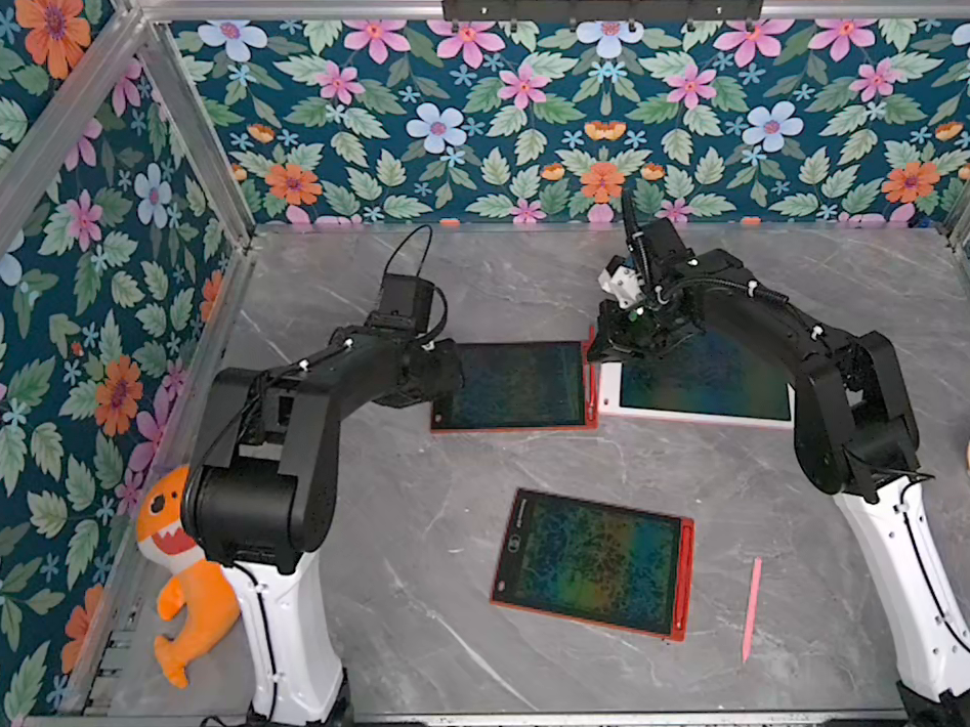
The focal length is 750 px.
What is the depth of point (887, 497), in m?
0.66
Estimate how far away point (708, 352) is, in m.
1.07
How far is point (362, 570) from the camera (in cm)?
88.7
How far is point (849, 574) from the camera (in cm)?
88.0
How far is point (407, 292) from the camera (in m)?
0.84
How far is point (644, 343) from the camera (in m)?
0.95
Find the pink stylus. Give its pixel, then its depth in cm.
(751, 614), 84.5 cm
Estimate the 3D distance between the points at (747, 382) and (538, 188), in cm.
44.9
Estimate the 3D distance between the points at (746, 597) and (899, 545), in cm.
24.6
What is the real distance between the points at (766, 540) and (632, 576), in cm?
17.2
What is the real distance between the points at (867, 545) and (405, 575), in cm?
51.6
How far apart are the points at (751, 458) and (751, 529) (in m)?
0.09
